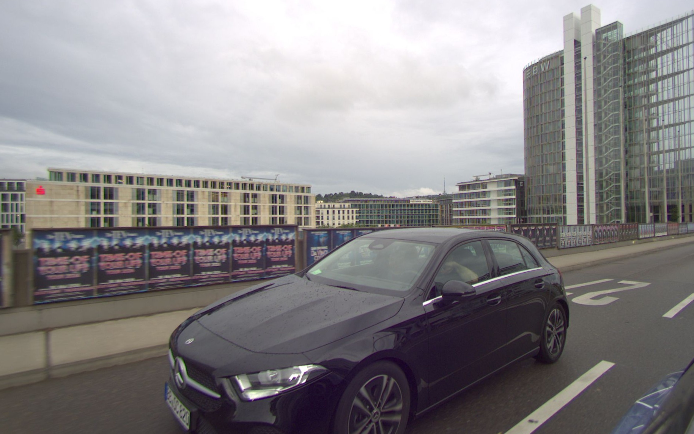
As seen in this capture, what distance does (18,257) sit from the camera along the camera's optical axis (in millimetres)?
4511

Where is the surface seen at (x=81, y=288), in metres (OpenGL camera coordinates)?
(-3.42, -0.89, -4.83)

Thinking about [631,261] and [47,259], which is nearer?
[47,259]

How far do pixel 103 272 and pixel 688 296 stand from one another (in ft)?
34.0

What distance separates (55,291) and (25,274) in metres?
0.38

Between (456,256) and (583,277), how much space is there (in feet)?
26.8

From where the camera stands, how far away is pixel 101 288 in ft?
16.3

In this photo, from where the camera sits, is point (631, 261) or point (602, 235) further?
point (602, 235)

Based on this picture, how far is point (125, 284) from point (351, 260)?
10.9 feet

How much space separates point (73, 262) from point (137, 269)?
0.74 m

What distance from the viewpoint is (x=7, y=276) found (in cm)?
437

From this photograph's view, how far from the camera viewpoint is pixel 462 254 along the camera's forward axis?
12.1ft

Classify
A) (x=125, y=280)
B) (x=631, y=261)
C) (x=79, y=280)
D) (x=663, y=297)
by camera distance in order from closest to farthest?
(x=79, y=280) < (x=125, y=280) < (x=663, y=297) < (x=631, y=261)

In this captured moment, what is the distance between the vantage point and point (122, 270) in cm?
514

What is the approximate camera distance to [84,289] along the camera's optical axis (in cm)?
488

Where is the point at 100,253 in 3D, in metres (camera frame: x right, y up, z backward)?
(-3.27, -0.47, -4.99)

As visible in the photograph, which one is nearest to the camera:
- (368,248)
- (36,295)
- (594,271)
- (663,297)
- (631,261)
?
(368,248)

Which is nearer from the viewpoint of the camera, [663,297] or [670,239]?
[663,297]

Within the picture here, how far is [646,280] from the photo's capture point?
9423 millimetres

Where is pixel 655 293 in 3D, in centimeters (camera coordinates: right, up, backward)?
(628, -150, -771)

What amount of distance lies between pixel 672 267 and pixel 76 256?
15.5 m

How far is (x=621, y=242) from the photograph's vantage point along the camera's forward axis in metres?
19.8

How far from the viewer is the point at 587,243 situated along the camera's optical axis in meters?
16.4
